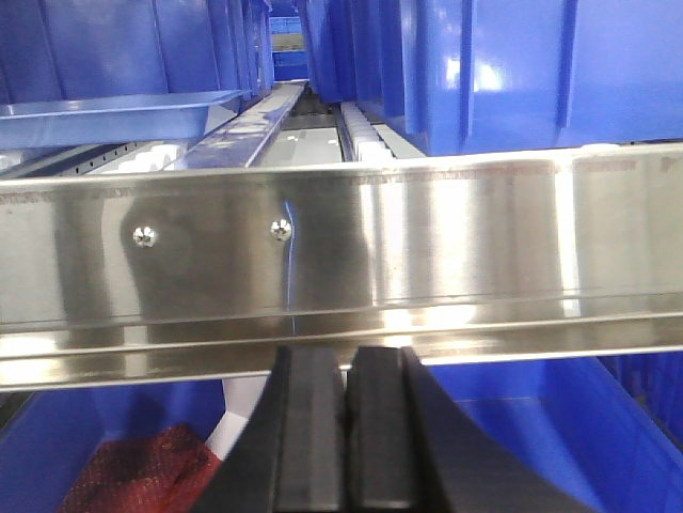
Query: Which sits closer to the camera, the spot at x=567, y=210 or the spot at x=438, y=126, in this frame?
Result: The spot at x=567, y=210
Query: Looking at this photo, what's the depth of the spot at x=17, y=381, in millimeters? No need to be exact.
Result: About 254mm
Query: distance camera the spot at x=41, y=351
I need it in millimeters. No need to be exact.
Result: About 248mm
Query: At what distance from the camera does the spot at x=313, y=417 appear, in millimeters? No need to be exact.
Result: About 89mm
Query: How far off is the spot at x=224, y=44 from whoever took this picture, in millimeters? No need to be exact.
Result: About 669mm
Query: Camera distance of the spot at x=594, y=182, in millimeters? No need to be exact.
Result: About 230mm
Query: Based on this photo, what's the distance between the spot at x=594, y=182 and the spot at x=17, y=381, in millimeters? No need to be exact.
Result: About 281mm
